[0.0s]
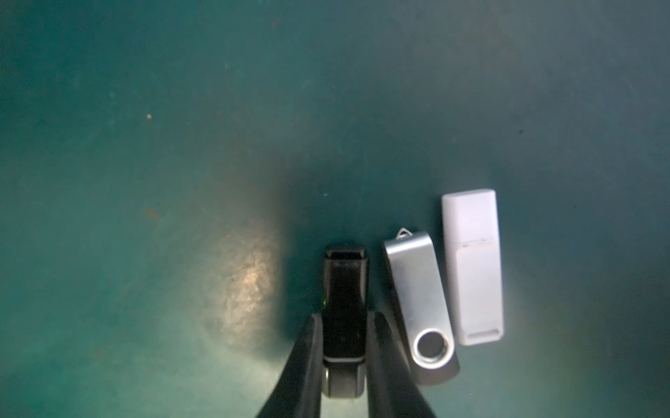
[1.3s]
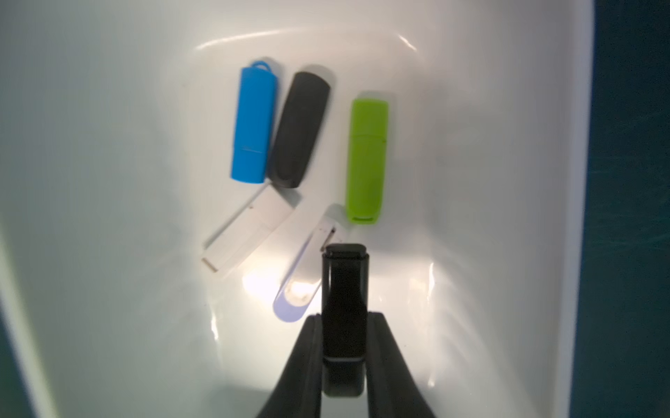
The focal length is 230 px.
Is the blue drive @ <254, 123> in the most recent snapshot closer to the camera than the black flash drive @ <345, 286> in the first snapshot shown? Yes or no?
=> No.
